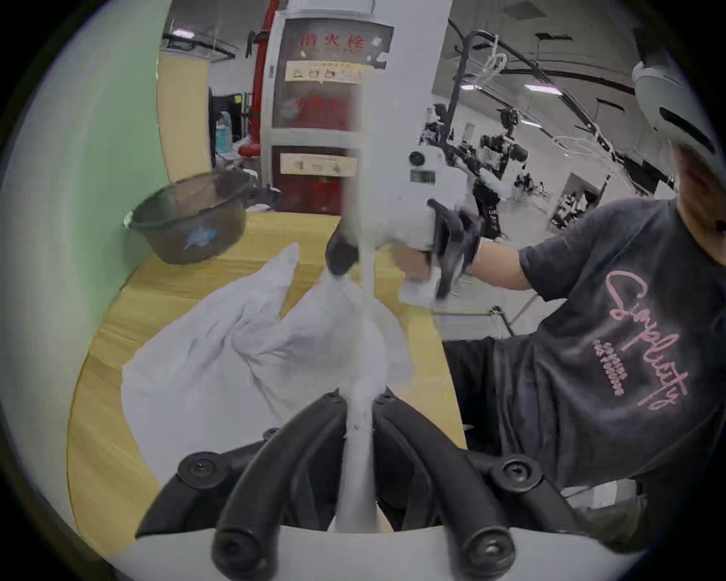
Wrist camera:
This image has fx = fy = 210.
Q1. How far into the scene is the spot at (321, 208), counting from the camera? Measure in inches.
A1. ~51 inches

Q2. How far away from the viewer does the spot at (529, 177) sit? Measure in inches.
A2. ~182 inches

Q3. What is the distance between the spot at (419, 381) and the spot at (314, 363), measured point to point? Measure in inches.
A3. ~7 inches

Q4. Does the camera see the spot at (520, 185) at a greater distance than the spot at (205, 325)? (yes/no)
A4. yes

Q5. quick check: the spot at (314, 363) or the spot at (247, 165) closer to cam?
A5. the spot at (314, 363)

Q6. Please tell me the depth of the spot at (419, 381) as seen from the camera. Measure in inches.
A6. ~13 inches

